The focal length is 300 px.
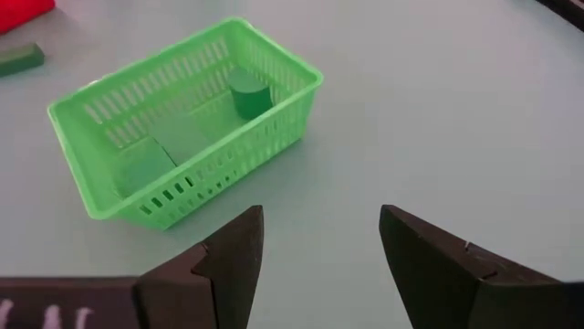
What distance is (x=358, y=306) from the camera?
0.529 feet

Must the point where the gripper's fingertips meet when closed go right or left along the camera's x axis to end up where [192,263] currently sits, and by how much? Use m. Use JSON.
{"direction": "left", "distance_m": 0.032}

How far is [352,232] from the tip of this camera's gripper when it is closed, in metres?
0.09

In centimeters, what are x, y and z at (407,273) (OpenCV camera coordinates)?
(3.3, 3.1, 8.5)

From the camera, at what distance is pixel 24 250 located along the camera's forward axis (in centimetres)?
19.7

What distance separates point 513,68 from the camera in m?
0.26

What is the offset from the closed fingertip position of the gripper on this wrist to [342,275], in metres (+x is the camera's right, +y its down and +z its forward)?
(0.018, 0.045, 0.062)

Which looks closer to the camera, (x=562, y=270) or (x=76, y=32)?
(x=562, y=270)

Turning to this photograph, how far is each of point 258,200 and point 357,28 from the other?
21.8 cm

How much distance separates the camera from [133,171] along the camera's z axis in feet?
0.62

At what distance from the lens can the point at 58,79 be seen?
0.988 ft

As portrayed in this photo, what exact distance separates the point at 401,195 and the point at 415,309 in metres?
0.12

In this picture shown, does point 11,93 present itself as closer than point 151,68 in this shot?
No

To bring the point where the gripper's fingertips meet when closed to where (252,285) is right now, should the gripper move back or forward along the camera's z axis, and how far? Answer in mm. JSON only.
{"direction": "back", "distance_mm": 22}

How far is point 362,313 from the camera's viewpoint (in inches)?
6.26

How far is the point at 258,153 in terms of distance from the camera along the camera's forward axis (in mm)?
197

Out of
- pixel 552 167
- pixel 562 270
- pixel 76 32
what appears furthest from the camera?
pixel 76 32

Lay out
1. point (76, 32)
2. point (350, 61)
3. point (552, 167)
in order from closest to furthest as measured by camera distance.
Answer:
point (552, 167)
point (350, 61)
point (76, 32)

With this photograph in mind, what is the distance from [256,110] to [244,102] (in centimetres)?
1.1

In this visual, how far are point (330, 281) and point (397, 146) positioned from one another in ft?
0.37

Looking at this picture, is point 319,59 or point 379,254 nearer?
point 379,254

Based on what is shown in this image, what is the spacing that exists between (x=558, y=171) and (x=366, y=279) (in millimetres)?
154

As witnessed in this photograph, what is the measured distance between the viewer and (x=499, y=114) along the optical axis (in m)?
0.23

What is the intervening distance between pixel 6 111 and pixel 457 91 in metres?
0.41

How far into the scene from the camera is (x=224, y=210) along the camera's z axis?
0.664ft

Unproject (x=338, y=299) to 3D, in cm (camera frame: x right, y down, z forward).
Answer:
(2.5, 7.5, 16.4)

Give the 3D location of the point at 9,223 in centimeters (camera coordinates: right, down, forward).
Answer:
(-20.4, 4.1, 21.0)
